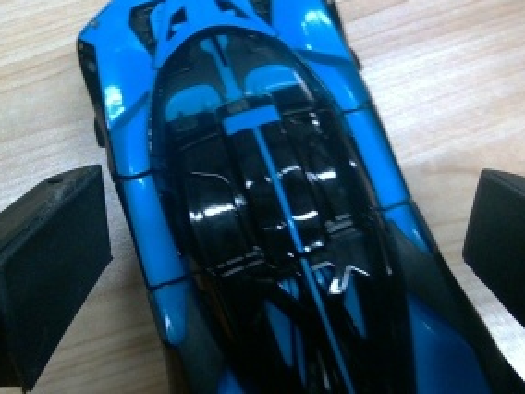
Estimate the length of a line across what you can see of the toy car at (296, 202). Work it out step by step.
Real span ≈ 5.4 cm
Edge pixels: (144, 278), (393, 154)
Span in the image = √((393 − 144)² + (278 − 154)²) = 278 px
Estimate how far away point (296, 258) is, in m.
0.069
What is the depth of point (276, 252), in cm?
7.0
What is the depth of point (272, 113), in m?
0.077
